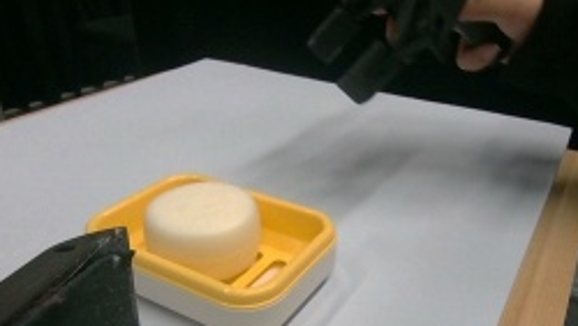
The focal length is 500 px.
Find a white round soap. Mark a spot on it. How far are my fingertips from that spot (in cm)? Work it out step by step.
Where the fingertips would meet: pixel (378, 264), depth: about 11.4 cm
White round soap: pixel (204, 213), depth: about 28.1 cm
Ahead = object depth - fingertip depth = 28.1 - 11.4 = 16.7 cm
Right of the fingertips: about -8.3 cm
Down from the fingertips: about -1.7 cm
Total distance = sqrt(ahead^2 + right^2 + down^2) = sqrt(16.7^2 + (-8.3)^2 + (-1.7)^2) = 18.7 cm
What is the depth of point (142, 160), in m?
0.445
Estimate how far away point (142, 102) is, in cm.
57.5
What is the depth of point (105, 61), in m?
2.096
